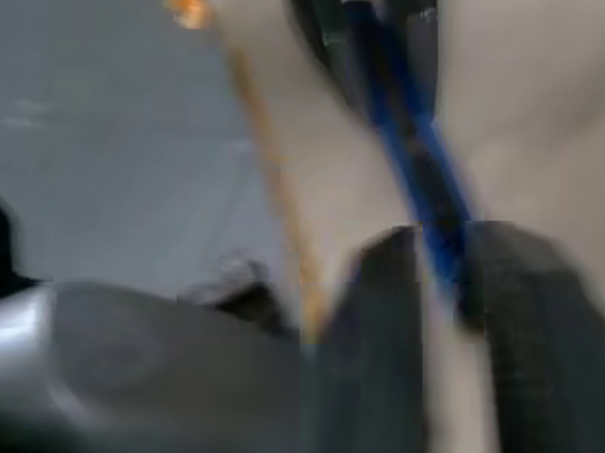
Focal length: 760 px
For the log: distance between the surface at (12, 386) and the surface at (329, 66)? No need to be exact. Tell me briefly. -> Close to 9 inches.
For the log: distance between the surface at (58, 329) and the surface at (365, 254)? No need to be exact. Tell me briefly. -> Close to 12 inches.
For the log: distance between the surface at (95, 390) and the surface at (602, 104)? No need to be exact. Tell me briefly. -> Close to 10 inches.
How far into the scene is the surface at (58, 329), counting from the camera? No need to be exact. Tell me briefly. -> Estimated at 14 inches.
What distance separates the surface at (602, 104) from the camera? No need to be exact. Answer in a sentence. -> It's 9 inches away.
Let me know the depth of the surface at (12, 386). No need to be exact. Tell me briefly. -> 14 inches or so.
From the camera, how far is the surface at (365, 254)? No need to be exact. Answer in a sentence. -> I'd estimate 3 inches.
